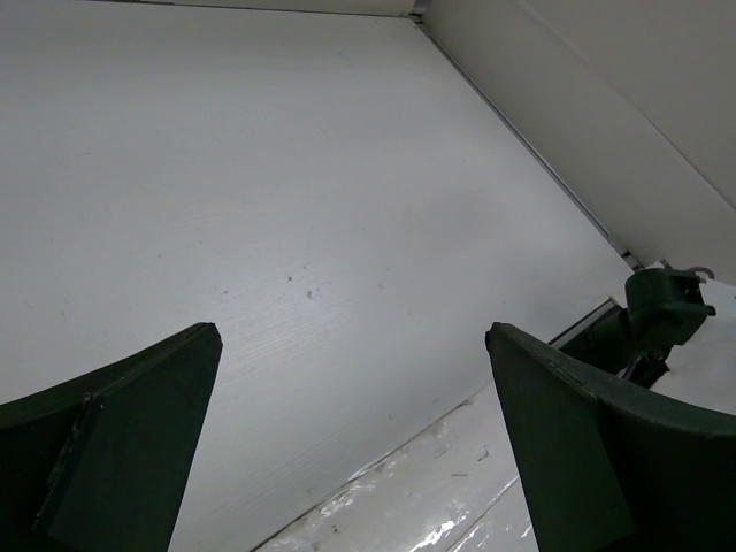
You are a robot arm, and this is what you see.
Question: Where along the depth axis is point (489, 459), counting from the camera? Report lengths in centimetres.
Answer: It's 45.6 centimetres away.

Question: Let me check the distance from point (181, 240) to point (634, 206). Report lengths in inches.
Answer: Roughly 29.8 inches.

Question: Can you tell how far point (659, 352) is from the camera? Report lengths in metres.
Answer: I'd say 0.536 metres.

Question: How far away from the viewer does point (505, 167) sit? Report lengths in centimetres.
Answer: Point (505, 167) sits about 77.2 centimetres away.

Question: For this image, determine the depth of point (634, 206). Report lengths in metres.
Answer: Maybe 0.803 metres.

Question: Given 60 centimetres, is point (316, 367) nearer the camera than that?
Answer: yes

